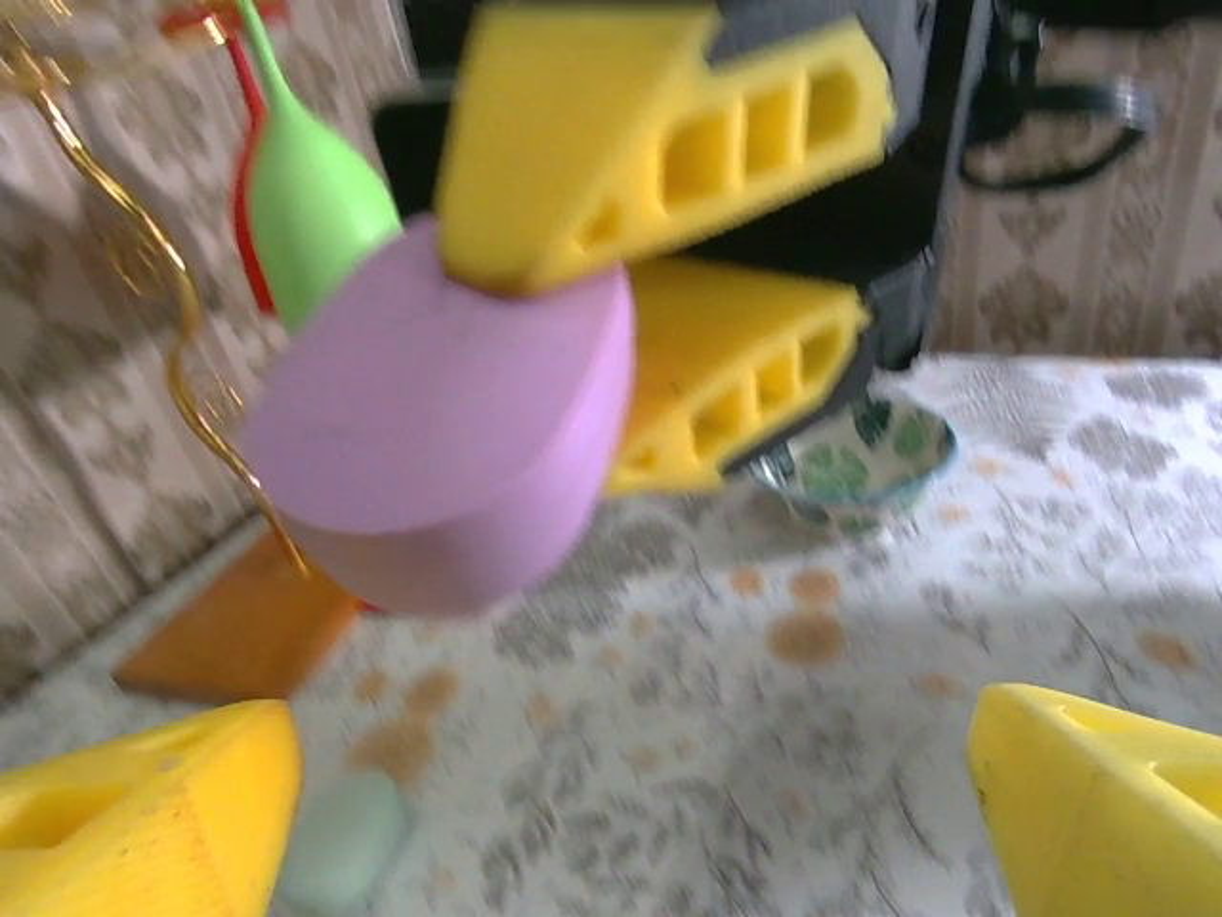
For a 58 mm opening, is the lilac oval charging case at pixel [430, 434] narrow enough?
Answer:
yes
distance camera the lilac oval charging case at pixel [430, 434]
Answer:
79 mm
